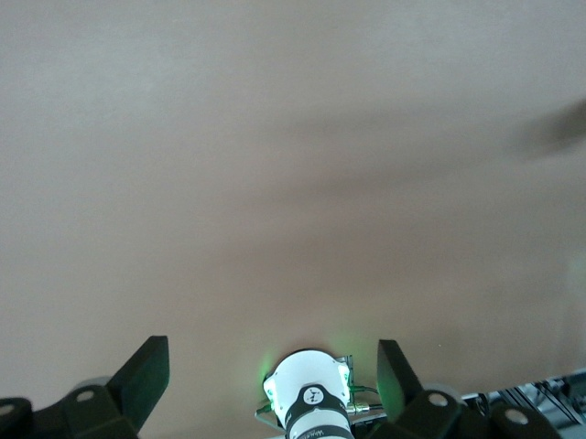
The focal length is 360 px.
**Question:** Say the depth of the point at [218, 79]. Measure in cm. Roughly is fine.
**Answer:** Roughly 55 centimetres from the viewpoint.

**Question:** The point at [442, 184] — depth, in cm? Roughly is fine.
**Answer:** Roughly 67 centimetres.

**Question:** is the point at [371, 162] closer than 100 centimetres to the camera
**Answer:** yes

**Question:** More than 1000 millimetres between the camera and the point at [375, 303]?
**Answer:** no

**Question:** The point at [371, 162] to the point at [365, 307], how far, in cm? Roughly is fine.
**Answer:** The distance is about 31 centimetres.

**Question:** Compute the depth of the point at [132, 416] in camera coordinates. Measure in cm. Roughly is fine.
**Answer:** The depth is 12 centimetres.

